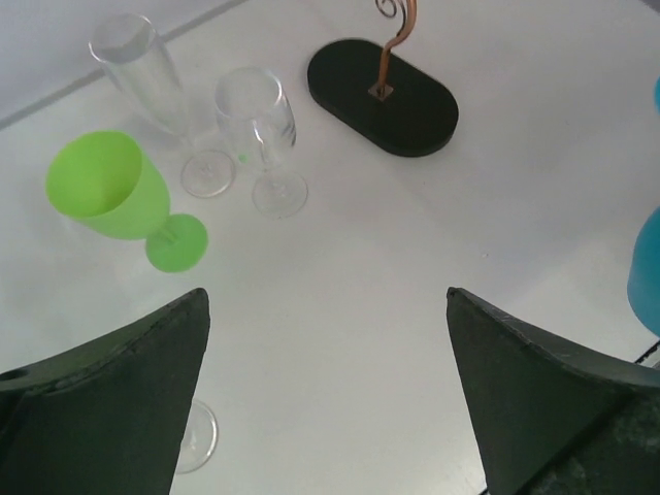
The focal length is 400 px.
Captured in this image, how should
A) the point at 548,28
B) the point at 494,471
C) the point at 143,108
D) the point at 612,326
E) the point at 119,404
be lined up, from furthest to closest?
the point at 548,28
the point at 612,326
the point at 143,108
the point at 494,471
the point at 119,404

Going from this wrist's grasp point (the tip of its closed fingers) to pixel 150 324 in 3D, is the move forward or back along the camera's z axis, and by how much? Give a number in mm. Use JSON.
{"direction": "back", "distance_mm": 43}

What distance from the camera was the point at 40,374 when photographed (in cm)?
7.3

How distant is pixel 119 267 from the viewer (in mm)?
477

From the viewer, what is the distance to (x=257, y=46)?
586 millimetres

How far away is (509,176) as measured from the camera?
19.45 inches

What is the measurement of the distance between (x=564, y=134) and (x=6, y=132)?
2.477 feet

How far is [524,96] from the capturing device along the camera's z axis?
53.4 centimetres

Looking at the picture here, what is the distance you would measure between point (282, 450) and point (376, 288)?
195mm

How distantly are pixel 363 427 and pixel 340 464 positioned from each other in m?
0.041

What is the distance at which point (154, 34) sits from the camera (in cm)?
32.0

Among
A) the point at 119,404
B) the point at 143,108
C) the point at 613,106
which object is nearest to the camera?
the point at 119,404

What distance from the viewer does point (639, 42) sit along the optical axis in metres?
0.557

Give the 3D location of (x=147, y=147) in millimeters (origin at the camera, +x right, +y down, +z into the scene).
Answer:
(-248, -134, 534)

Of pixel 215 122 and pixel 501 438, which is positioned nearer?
pixel 501 438

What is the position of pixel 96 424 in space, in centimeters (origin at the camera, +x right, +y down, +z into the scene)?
(-4.6, 3.5, 7.8)

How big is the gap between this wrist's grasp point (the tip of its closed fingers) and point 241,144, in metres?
0.253

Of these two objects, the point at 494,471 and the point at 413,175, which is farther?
the point at 413,175

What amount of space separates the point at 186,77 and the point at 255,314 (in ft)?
1.191

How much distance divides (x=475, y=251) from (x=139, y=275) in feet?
1.295

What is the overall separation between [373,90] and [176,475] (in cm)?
50.1

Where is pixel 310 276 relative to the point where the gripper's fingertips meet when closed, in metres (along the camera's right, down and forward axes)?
(-0.023, 0.014, 0.313)

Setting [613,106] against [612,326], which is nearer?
[612,326]

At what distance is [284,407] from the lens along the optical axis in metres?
0.415

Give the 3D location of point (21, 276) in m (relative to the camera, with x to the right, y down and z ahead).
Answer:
(-0.376, 0.035, 0.478)

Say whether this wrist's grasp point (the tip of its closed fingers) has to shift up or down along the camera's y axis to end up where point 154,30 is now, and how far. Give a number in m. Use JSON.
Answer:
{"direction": "up", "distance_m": 0.195}

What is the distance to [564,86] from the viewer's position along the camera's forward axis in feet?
1.763
